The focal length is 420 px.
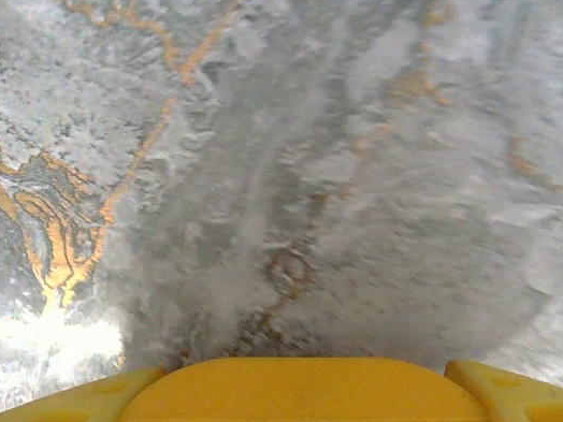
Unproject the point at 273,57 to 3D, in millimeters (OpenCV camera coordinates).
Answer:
(-1, -29, 82)

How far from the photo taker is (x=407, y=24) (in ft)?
0.262

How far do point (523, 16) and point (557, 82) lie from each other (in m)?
0.015

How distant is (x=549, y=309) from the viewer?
9.4 cm

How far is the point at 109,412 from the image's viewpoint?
71 mm

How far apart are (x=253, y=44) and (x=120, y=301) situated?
62 mm

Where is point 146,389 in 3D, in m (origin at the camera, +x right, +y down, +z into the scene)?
(-0.025, 0.033, 0.077)

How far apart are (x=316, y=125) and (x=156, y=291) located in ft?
0.165

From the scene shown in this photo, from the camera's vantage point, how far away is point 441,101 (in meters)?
0.083

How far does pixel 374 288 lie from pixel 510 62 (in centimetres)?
5.4

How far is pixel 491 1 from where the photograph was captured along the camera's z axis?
79mm

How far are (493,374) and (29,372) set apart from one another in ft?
0.340

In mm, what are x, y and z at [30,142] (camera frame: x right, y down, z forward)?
(-50, -14, 86)

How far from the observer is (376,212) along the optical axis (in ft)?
0.292

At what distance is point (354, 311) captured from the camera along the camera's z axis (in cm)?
9.5

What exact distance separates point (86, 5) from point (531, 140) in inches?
3.57

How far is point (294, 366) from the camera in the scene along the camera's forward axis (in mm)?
82

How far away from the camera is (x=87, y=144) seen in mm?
86
